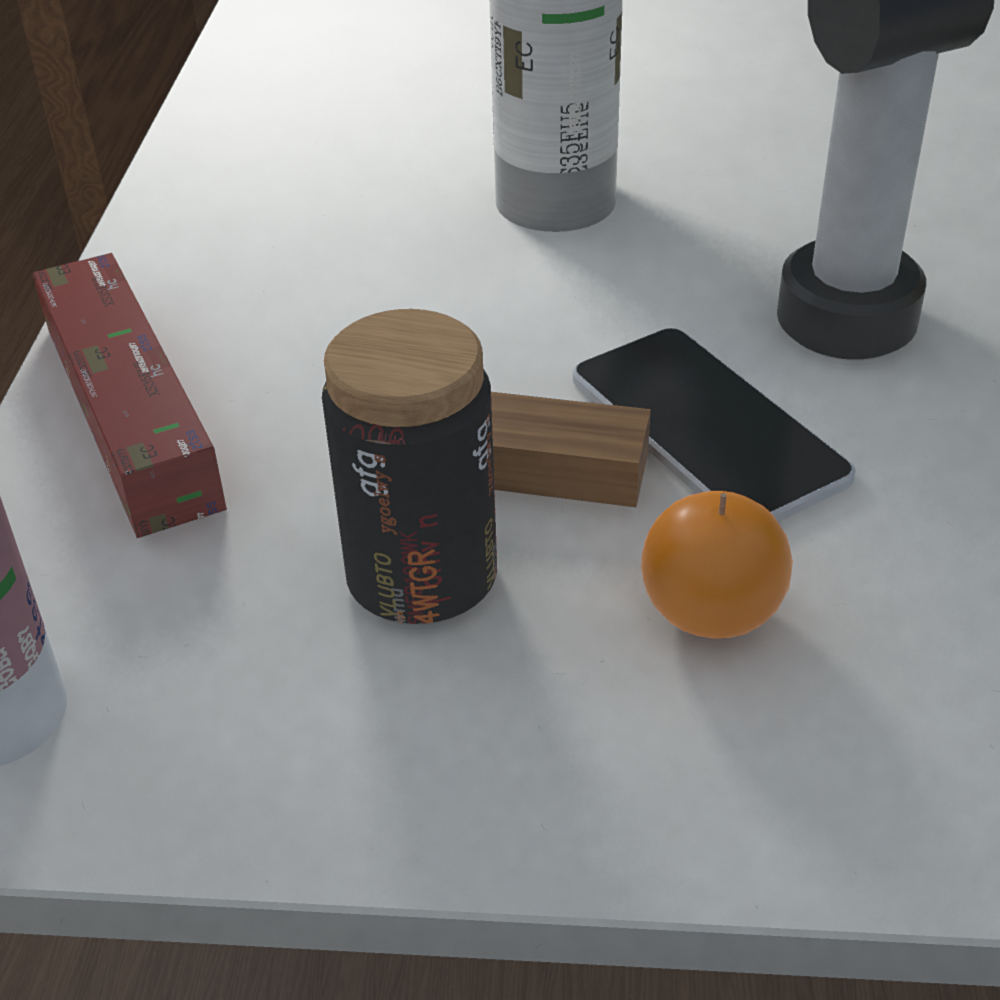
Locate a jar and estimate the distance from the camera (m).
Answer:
(412, 464), 0.567 m

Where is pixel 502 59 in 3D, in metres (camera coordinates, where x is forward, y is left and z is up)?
(0.822, -0.001, 0.252)

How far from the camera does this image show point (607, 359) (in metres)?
0.77

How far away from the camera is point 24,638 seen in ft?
1.83

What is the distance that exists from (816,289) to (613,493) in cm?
17.4

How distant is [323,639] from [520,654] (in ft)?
0.28

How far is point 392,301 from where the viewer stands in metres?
0.83

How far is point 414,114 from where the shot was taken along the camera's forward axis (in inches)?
39.30

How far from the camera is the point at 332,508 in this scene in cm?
69.4

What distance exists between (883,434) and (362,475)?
0.29 m

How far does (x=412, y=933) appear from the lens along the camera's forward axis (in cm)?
53.5

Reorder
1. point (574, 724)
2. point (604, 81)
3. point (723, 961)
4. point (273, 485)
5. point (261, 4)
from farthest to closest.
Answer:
point (261, 4)
point (604, 81)
point (273, 485)
point (574, 724)
point (723, 961)

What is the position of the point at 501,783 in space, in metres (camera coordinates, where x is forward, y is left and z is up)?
(0.569, -0.001, -0.112)

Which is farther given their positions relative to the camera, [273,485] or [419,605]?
[273,485]

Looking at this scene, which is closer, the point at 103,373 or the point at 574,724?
the point at 574,724

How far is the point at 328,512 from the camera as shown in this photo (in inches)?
27.23

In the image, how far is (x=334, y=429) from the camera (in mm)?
573

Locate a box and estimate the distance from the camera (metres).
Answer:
(130, 396), 0.698 metres

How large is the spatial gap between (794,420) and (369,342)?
0.25 meters
